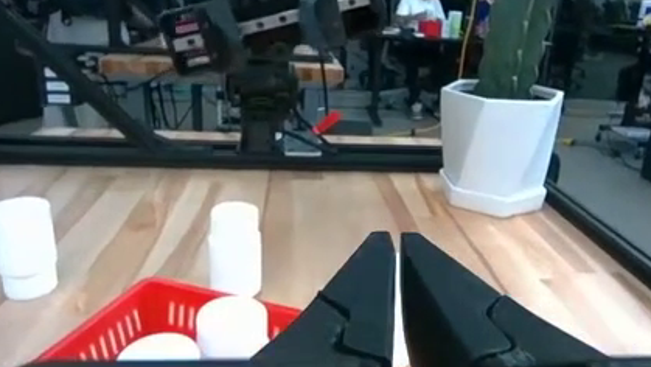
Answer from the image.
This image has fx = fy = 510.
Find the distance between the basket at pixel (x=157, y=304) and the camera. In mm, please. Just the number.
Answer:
324
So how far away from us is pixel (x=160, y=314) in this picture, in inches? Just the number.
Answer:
12.8
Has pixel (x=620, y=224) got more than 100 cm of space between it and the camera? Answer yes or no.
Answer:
yes
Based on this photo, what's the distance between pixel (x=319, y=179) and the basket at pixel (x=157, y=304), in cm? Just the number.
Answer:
37.2
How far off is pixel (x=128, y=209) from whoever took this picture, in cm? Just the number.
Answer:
56.8
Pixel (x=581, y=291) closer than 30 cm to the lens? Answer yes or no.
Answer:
no
